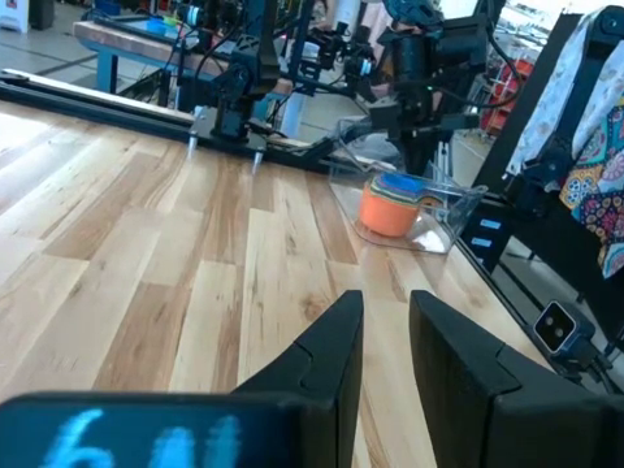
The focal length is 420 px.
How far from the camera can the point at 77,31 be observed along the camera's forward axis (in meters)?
1.578

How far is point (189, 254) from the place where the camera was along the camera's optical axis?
1.417 ft

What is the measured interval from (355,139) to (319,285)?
35.2cm

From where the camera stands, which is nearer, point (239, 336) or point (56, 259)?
point (239, 336)

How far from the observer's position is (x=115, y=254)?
1.313 ft

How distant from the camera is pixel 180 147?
0.690 meters

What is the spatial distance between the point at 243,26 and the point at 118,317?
51.3 centimetres

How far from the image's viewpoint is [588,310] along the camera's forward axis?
8.102ft

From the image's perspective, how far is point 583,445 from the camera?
1.49 inches

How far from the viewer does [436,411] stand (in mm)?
81

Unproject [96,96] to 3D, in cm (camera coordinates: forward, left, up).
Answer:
(76.7, 37.1, 23.8)

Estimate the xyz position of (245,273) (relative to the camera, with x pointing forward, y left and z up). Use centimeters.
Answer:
(42.6, 6.5, -3.9)

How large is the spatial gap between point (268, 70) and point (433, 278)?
0.411 meters

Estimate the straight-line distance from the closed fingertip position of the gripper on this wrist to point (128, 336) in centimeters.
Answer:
26.5

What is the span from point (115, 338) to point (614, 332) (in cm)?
276.2

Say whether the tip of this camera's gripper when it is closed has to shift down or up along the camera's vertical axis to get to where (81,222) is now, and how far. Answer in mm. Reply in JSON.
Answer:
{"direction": "up", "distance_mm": 31}

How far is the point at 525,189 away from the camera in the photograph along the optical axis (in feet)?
2.735

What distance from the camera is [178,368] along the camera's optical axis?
30.1 centimetres

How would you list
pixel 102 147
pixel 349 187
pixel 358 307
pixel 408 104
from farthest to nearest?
pixel 349 187, pixel 102 147, pixel 408 104, pixel 358 307

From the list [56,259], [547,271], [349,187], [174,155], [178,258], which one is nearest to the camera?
[56,259]

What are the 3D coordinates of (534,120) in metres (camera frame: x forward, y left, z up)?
(3.232, -1.797, 0.918)

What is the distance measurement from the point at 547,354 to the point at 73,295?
44.4 centimetres

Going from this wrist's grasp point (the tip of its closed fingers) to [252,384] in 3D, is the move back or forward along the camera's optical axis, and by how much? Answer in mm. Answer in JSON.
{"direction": "back", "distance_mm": 46}

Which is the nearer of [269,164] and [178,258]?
[178,258]

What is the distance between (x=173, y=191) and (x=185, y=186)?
2.4cm

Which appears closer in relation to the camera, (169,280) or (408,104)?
(169,280)

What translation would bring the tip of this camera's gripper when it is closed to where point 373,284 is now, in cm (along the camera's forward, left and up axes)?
(36.3, -5.0, -3.6)
